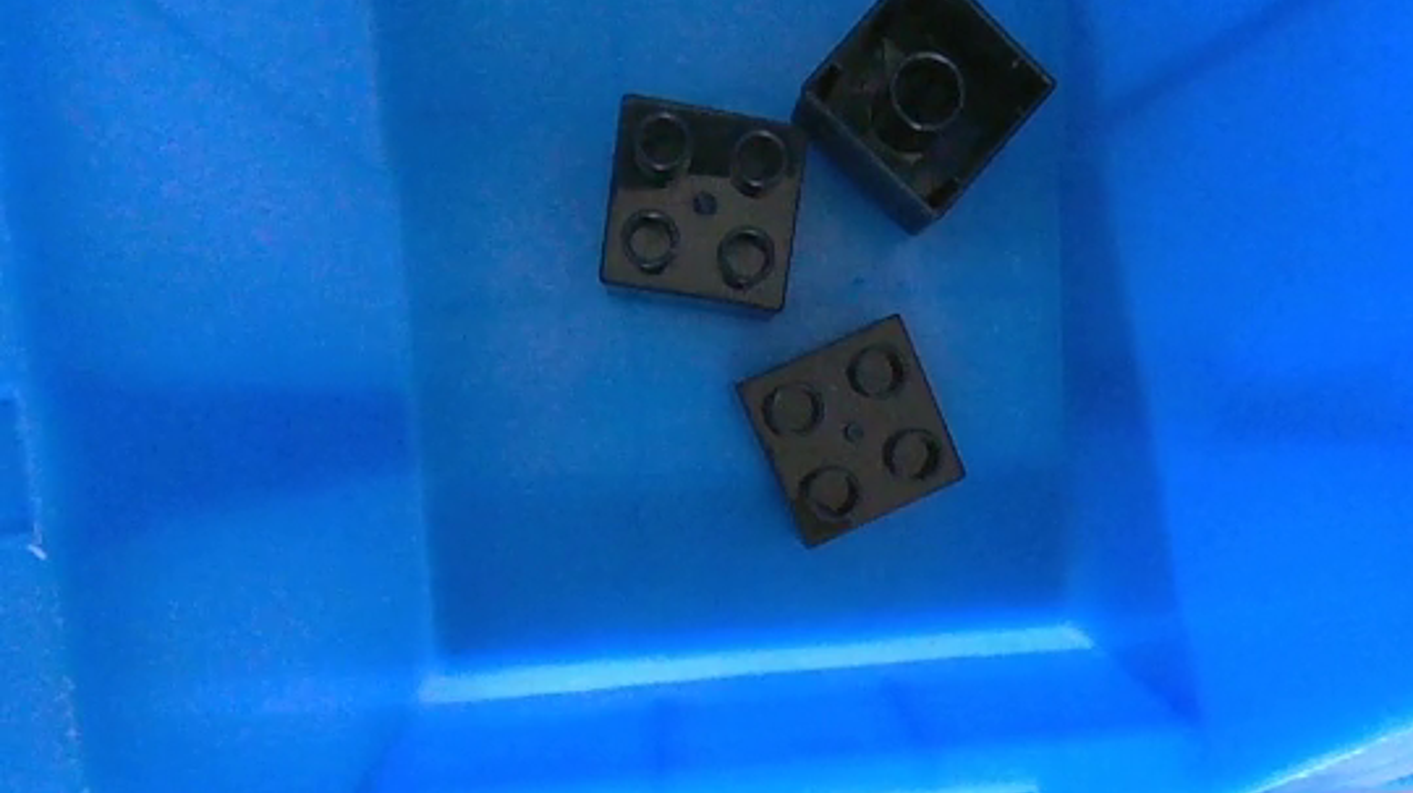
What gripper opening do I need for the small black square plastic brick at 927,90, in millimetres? I'd put it at 35 mm.
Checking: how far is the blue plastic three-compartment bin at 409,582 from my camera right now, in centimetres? That's 18.0 cm.
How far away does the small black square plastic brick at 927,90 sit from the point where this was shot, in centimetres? I'd say 17.8 cm.
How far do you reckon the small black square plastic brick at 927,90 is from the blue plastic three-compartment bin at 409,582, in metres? Around 0.125 m.
